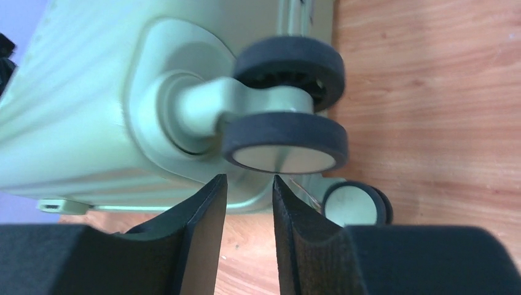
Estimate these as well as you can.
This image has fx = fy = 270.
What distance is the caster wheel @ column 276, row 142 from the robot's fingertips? Estimated at 5.9 cm.
